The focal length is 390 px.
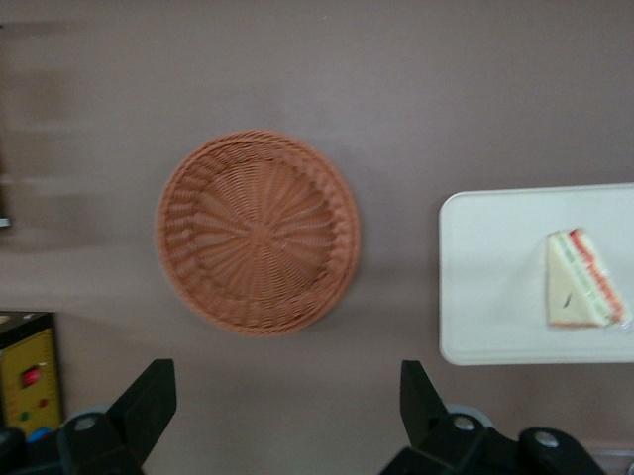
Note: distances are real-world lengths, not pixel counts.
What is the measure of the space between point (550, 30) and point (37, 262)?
85.4cm

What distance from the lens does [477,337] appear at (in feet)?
1.941

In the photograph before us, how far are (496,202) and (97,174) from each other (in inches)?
24.11

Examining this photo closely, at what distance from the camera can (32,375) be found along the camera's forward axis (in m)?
0.590

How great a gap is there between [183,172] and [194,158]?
2.6 cm

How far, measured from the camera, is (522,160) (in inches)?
21.64

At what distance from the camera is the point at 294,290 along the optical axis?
23.03 inches

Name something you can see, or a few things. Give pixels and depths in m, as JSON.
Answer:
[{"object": "basket", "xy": [258, 233], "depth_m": 0.583}]

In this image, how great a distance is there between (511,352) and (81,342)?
0.703 meters

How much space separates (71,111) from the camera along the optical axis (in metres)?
0.591

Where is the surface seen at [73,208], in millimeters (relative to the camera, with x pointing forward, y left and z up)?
(613, 395, 55)

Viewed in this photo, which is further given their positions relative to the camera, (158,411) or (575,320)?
(575,320)

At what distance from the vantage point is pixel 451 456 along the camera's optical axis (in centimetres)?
9.0

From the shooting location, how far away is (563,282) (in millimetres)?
545

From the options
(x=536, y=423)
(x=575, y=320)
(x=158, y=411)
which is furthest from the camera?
(x=536, y=423)

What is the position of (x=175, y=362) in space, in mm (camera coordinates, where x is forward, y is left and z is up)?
(639, 240, -200)

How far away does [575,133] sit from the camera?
0.538 m

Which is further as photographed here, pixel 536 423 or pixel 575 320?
pixel 536 423
